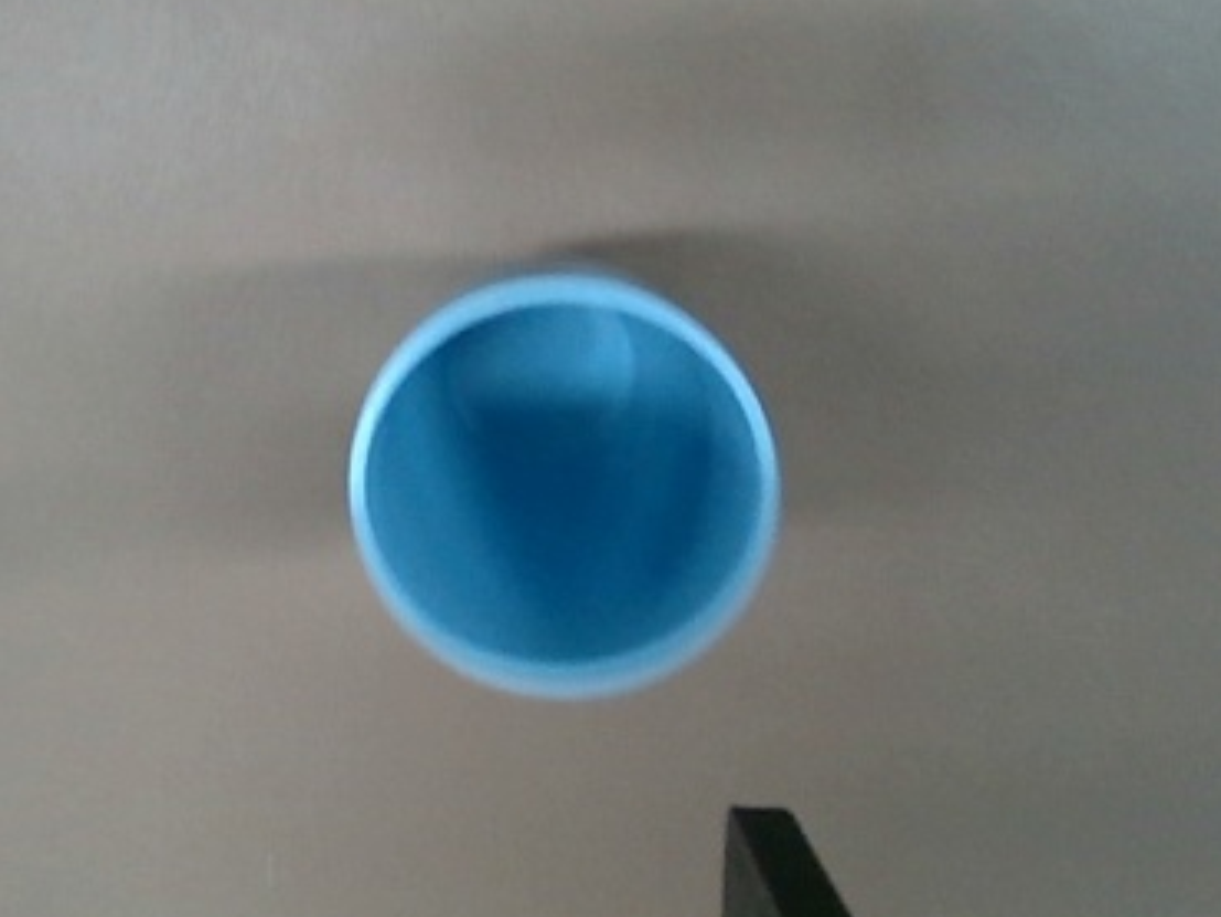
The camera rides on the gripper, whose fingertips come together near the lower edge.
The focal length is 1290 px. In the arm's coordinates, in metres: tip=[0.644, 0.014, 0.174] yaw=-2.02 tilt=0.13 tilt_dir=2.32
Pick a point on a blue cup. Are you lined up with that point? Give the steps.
Blue cup: pixel (560, 448)
Going straight down, the gripper lands at: (419, 497)
Gap right in the picture ≈ 0.036 m
Gap up in the picture ≈ 0.014 m
Picture right, in the arm's axes = (cos(yaw), sin(yaw)) = (cos(-2.02), sin(-2.02)) = (-0.434, -0.901)
Picture up, in the arm's axes = (-sin(yaw), cos(yaw)) = (0.901, -0.434)
Move = gap right · picture right + gap up · picture up = 0.036 · (-0.434, -0.901) + 0.014 · (0.901, -0.434) = (-0.003, -0.039) m
Goal = tip + move = (0.644, 0.014) + (-0.003, -0.039) = (0.641, -0.025) m
Distance to move = √((-0.003)² + (-0.039)²) = 0.039 m
Lined up (within 0.02 m)? 0.039 ≥ 0.02, so no
